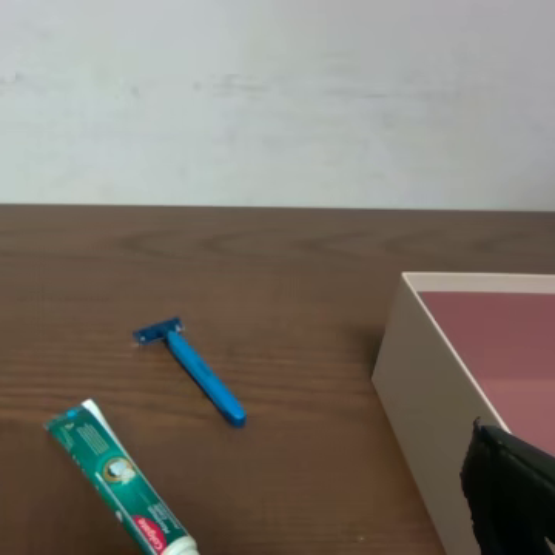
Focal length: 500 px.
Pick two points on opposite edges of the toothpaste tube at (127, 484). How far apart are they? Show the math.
True size ≈ 2.3 cm
Endpoints: (104, 501), (142, 474)
Size in pixels = √((142 - 104)² + (501 - 474)²) = 47 px
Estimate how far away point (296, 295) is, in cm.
46.1
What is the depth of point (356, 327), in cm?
42.3
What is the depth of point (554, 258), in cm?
55.0
